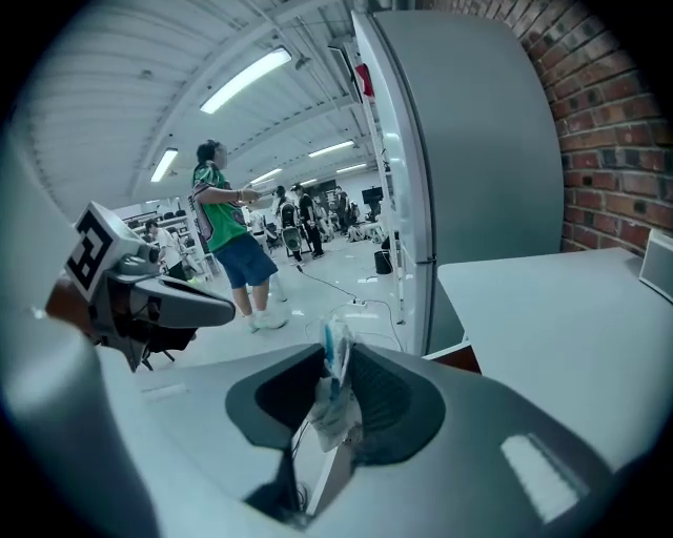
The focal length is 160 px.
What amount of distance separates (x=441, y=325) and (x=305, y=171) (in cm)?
446.4

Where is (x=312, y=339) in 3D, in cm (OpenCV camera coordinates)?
(-19.8, 55.3, 112.1)

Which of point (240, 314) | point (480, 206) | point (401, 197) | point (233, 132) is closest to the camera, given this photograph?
point (480, 206)

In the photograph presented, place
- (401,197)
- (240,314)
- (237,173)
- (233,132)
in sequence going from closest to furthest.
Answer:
(401,197) < (240,314) < (233,132) < (237,173)

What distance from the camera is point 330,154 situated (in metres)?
3.554

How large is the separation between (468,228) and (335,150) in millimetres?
4269

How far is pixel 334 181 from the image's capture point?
13.058ft

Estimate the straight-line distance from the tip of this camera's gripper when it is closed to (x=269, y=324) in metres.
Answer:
1.493

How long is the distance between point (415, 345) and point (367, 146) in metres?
4.466

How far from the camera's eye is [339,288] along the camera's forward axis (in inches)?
71.34

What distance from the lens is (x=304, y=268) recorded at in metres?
2.762

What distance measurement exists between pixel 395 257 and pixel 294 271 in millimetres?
2092

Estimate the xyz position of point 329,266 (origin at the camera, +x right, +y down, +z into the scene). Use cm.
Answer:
(-15.6, -0.3, 259.8)

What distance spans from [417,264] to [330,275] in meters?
1.847

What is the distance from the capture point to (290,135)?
2.729 meters

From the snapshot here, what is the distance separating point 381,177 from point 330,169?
11.952 feet

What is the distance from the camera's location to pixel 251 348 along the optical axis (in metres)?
1.128

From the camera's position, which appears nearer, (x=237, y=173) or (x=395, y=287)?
(x=395, y=287)

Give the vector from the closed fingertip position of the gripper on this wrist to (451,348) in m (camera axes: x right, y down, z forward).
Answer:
(0.219, 0.101, 0.136)

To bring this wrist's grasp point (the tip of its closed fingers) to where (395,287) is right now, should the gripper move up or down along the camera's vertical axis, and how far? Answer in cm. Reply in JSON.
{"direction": "down", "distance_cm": 8.5}

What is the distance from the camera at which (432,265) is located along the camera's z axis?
40.0 centimetres

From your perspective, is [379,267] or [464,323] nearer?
[464,323]

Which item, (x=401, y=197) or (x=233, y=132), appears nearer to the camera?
(x=401, y=197)

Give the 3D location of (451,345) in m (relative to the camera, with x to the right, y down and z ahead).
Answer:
(0.413, 0.289, 0.475)

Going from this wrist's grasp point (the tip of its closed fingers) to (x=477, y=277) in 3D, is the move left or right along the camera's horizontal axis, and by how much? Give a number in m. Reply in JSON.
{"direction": "right", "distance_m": 0.205}

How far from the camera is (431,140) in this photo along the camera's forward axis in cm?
28.3

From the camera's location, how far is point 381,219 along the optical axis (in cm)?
129.0
